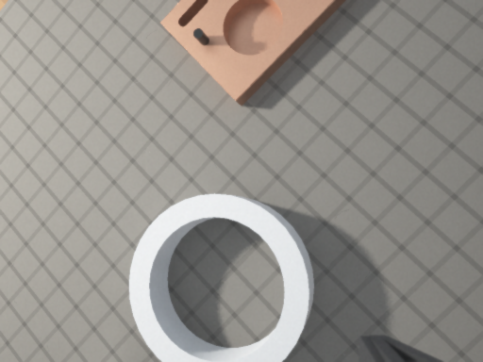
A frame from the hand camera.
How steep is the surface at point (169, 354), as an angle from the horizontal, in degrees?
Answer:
0
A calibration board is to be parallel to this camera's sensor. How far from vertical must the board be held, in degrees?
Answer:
74
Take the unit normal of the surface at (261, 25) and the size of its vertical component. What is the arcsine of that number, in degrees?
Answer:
90
